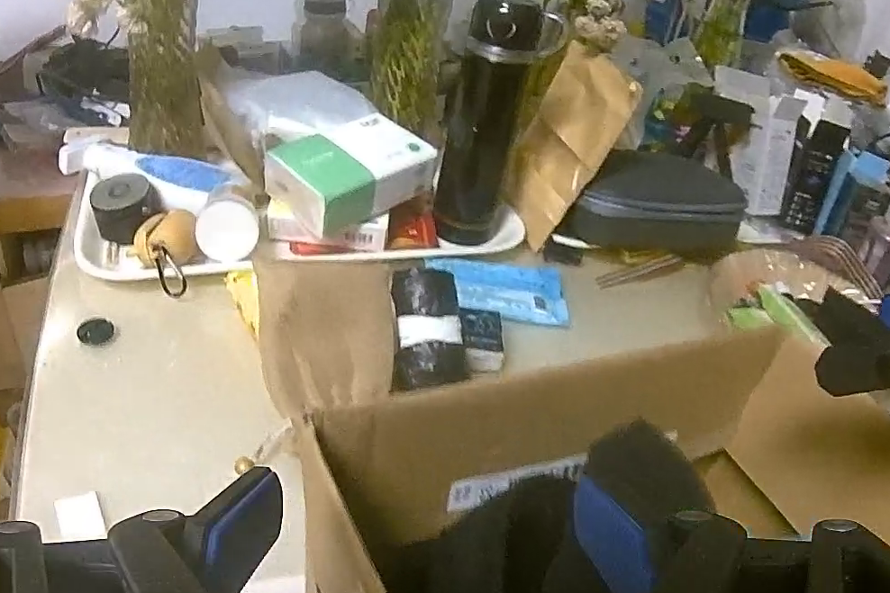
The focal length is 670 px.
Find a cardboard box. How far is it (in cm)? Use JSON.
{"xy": [342, 176], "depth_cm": 54.7}
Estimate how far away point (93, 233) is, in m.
0.55
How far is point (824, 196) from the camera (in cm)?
73.8
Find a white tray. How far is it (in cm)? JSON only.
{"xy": [507, 238], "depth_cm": 65.2}
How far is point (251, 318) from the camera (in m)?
0.47
